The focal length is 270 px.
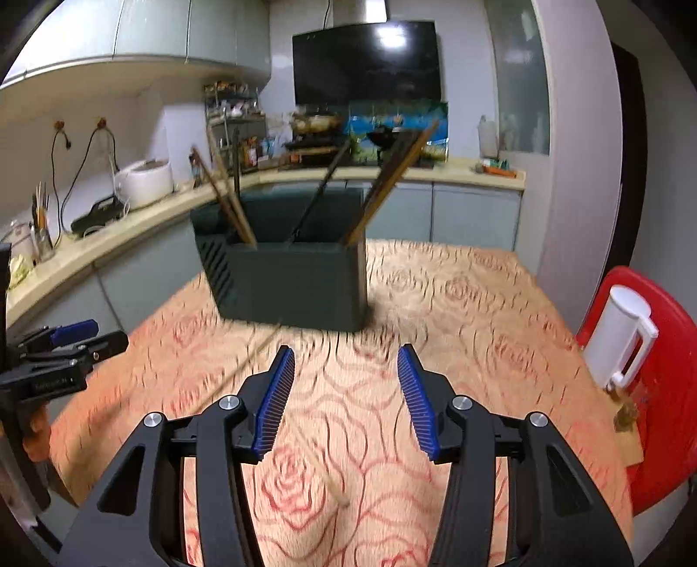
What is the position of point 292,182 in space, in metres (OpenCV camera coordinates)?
(-0.244, -0.477, 1.148)

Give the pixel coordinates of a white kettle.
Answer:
[624, 336]

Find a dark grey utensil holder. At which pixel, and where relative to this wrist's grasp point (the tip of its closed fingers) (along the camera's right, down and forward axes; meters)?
(297, 283), offset (-0.056, -0.040, 0.169)

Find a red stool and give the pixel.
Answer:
[670,393]

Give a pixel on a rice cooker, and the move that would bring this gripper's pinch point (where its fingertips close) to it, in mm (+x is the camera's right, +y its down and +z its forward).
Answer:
(146, 181), offset (-846, -483, 706)

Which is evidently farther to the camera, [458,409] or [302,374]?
[302,374]

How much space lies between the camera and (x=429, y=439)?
0.068 metres

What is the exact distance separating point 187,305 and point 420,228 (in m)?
0.948

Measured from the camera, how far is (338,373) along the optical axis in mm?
271

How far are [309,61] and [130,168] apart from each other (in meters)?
1.141

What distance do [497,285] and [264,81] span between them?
6.063 ft

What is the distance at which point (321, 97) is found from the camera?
1.271 meters

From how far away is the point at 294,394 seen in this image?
0.815 ft

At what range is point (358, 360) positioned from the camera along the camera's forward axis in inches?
11.26

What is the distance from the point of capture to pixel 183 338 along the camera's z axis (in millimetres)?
326

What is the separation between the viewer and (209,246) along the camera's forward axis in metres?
0.299

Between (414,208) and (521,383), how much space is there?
0.937m

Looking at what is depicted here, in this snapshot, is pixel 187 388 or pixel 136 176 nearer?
pixel 187 388

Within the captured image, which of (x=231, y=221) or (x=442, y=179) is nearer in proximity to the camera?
(x=231, y=221)

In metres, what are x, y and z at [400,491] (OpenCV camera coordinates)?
(0.041, 0.154, 0.156)

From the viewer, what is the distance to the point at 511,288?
386 mm
